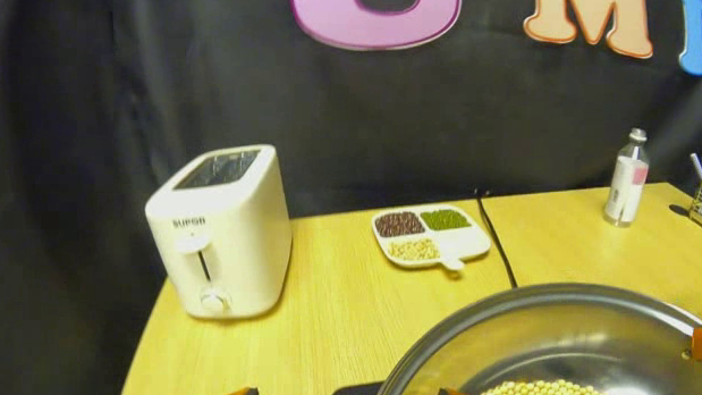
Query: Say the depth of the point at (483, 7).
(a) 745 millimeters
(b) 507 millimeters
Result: b
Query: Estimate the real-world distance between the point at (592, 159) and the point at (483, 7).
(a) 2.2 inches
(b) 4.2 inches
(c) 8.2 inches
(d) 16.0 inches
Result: d
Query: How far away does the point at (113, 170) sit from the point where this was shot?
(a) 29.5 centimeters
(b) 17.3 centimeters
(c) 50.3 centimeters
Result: c
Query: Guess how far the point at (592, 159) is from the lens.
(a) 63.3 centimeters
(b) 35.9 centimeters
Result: a
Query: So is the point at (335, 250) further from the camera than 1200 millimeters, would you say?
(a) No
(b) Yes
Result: a
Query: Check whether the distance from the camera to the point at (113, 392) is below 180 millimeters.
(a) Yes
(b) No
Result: b
